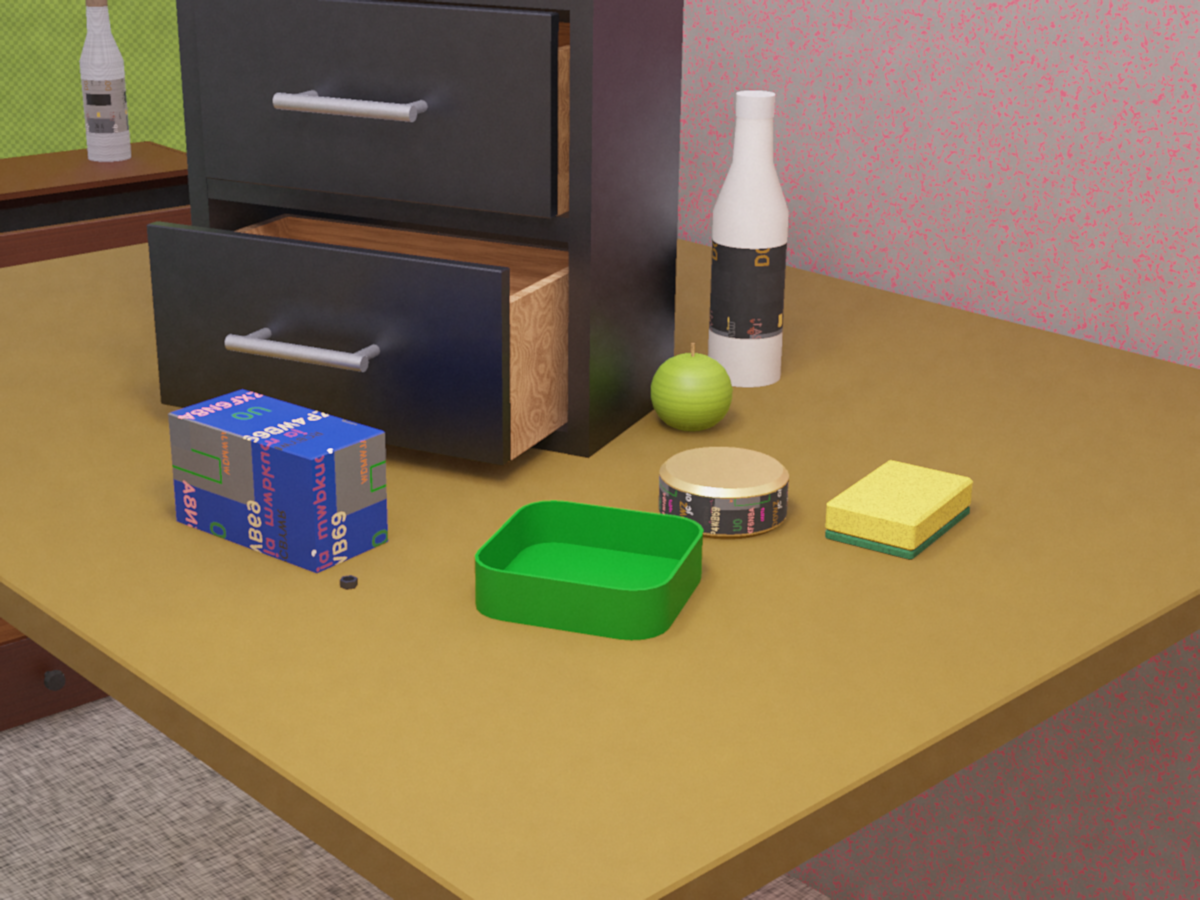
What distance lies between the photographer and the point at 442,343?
3.882 feet

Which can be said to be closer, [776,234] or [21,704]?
[776,234]

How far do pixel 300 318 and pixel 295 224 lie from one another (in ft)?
0.65

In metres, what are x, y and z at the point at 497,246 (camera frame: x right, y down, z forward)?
(-0.078, -0.154, 1.328)

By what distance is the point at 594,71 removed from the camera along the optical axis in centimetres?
116.8

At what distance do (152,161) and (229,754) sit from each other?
1.78 meters

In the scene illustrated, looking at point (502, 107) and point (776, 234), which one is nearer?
point (502, 107)

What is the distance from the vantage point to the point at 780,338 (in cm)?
142.3

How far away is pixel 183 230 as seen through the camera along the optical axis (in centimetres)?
124.6

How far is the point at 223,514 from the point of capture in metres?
1.11

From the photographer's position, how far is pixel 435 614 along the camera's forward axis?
101.8 centimetres

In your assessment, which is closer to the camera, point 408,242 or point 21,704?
point 408,242

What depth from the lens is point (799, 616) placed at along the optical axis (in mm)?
1021

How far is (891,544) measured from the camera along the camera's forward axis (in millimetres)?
1102

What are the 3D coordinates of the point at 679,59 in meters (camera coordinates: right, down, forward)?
(0.059, -0.290, 1.299)

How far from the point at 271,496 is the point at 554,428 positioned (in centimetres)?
25.9

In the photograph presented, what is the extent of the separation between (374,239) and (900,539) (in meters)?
0.51

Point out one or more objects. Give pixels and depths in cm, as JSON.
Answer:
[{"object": "box", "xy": [280, 479], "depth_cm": 106.5}, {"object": "bottle", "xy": [749, 252], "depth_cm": 138.0}]
